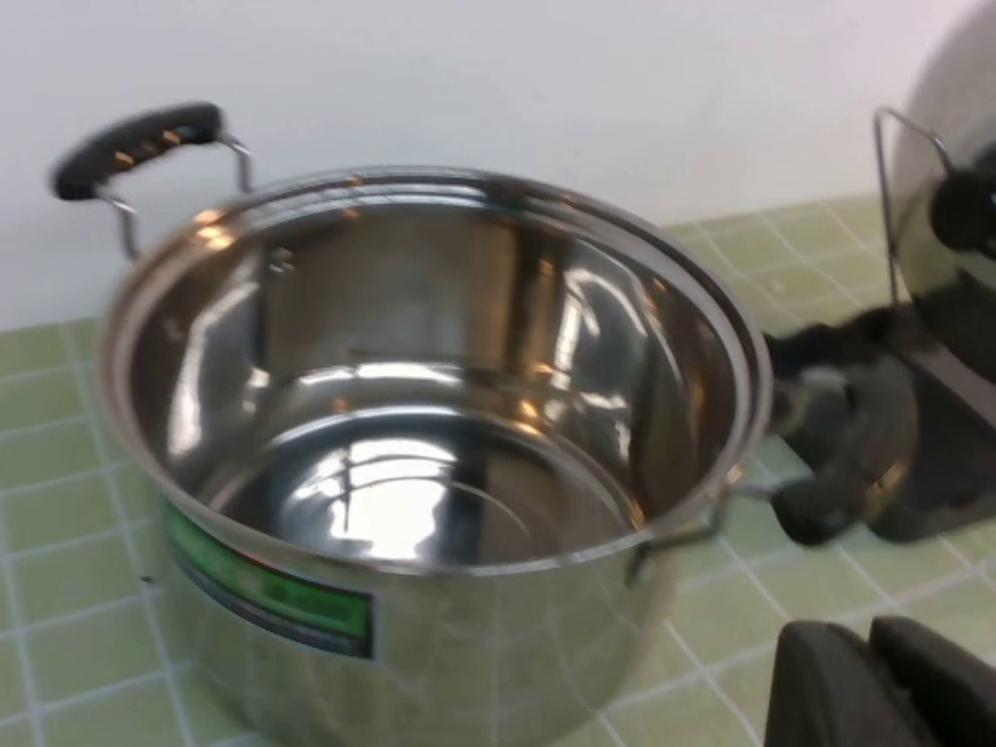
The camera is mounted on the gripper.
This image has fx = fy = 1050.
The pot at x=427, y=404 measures 24 cm across.
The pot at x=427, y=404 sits 52 cm from the camera.
